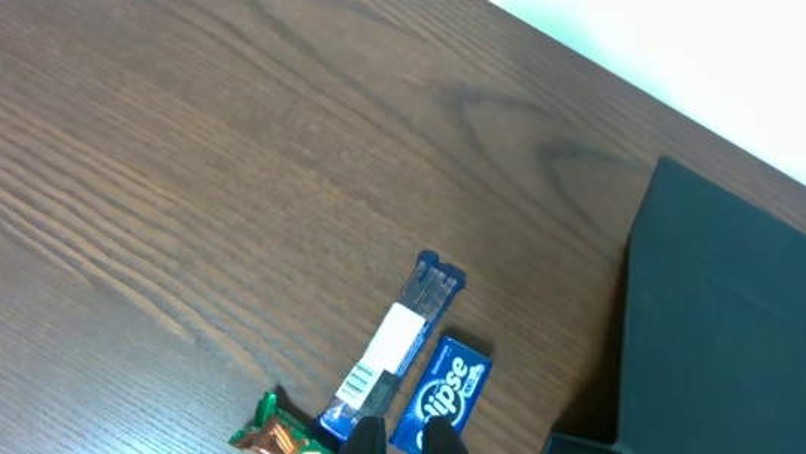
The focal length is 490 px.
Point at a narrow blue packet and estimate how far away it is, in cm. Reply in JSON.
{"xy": [451, 381], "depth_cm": 31.4}
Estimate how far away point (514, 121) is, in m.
0.384
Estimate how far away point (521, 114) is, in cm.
38.6
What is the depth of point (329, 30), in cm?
37.8
